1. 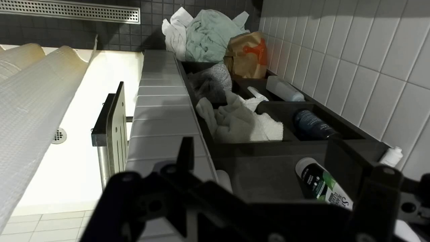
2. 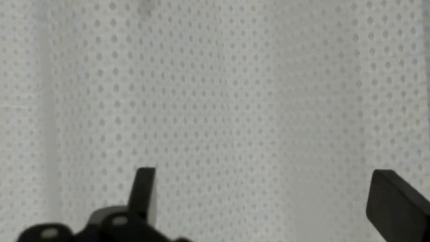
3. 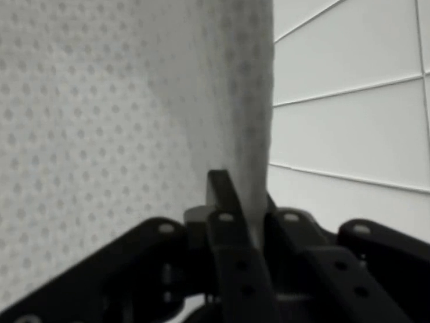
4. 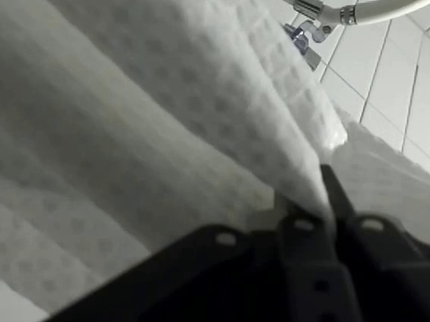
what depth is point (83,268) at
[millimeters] about 172mm
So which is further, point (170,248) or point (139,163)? point (139,163)
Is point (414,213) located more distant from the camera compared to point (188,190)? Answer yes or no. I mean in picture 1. yes
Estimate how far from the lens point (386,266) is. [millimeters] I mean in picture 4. about 110mm
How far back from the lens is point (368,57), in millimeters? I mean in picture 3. about 341mm
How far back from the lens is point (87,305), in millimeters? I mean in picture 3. about 88mm
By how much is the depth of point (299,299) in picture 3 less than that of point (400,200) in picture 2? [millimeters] 38mm
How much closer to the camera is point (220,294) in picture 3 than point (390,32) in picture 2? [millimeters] 171mm
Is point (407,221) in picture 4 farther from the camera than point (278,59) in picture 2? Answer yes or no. no
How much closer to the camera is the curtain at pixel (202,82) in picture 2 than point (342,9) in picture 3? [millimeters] 85mm
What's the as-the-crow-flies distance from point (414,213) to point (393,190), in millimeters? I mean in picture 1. about 33mm
